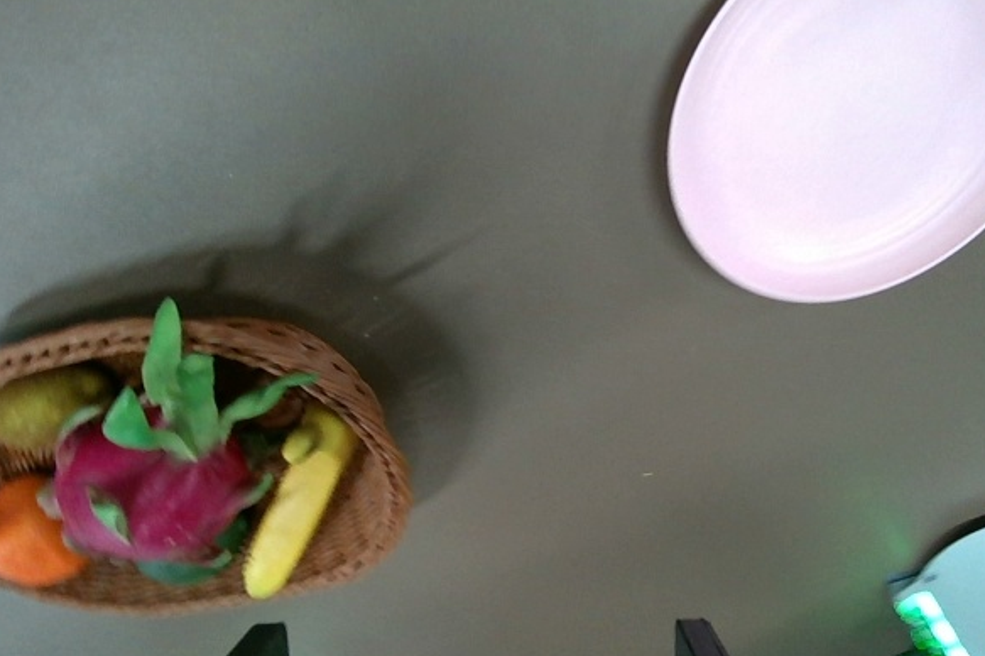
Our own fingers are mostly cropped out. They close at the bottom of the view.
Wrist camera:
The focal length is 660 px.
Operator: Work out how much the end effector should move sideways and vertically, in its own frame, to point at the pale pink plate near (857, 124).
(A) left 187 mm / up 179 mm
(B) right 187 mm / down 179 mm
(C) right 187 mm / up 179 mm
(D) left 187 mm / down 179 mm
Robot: (C) right 187 mm / up 179 mm
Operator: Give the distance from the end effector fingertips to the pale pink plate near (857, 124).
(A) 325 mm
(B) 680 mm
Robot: (A) 325 mm
